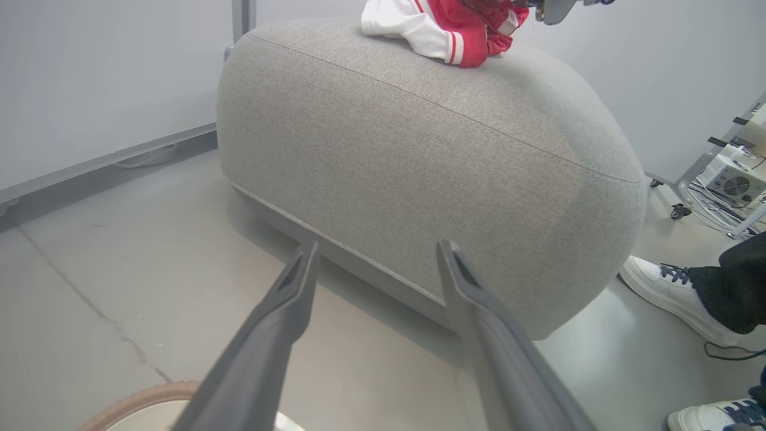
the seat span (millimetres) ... 518
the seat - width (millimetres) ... 306
